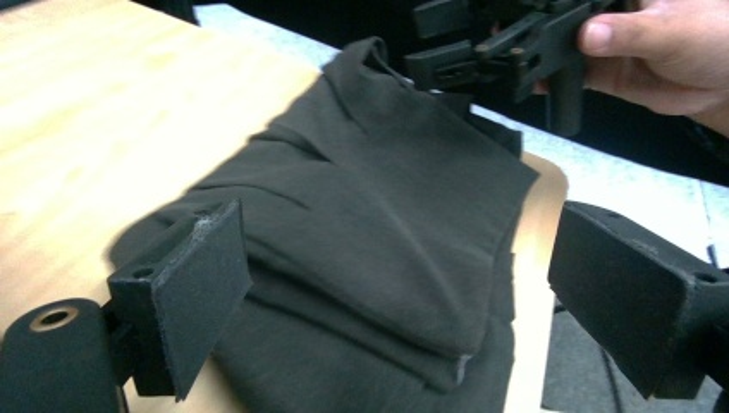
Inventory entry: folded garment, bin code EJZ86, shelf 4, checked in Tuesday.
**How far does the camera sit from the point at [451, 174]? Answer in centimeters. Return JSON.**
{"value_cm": 28.2}

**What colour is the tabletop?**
Light tan

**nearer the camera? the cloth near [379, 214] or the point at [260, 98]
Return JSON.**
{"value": "cloth near [379, 214]"}

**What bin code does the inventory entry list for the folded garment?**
EJZ86

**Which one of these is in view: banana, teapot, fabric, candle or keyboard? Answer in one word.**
Fabric

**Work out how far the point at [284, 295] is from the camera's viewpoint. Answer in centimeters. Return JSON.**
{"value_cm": 19.6}

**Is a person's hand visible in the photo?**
Yes, a person's hand is visible at the upper right.

